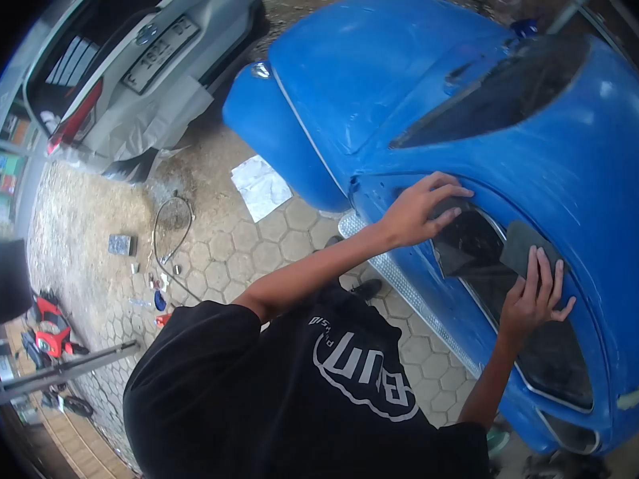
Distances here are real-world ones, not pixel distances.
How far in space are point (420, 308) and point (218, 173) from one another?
159.2cm

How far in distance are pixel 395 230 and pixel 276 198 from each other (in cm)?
129.4

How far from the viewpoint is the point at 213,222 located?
1.604m

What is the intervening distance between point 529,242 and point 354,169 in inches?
20.06

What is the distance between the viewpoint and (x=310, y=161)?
913 mm

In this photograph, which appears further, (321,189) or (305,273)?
(321,189)

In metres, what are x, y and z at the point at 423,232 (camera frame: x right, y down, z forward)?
(0.143, -0.011, 0.317)

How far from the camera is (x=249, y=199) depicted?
158.4 centimetres

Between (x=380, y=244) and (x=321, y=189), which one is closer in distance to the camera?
(x=380, y=244)

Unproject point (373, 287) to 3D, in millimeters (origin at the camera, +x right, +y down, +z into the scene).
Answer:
(315, 280, 1394)

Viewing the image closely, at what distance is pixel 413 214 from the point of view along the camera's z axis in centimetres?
31.2

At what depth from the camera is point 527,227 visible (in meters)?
0.248

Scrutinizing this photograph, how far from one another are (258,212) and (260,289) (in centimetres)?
127.7

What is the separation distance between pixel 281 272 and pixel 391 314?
4.057 feet

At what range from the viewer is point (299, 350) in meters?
0.254

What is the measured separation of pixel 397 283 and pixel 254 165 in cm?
118.5

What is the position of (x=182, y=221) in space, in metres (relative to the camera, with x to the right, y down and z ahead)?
(-1.067, -0.148, 1.686)

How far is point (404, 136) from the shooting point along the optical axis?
0.542 meters

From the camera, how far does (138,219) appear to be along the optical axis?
5.576ft

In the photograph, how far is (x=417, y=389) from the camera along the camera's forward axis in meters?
1.347
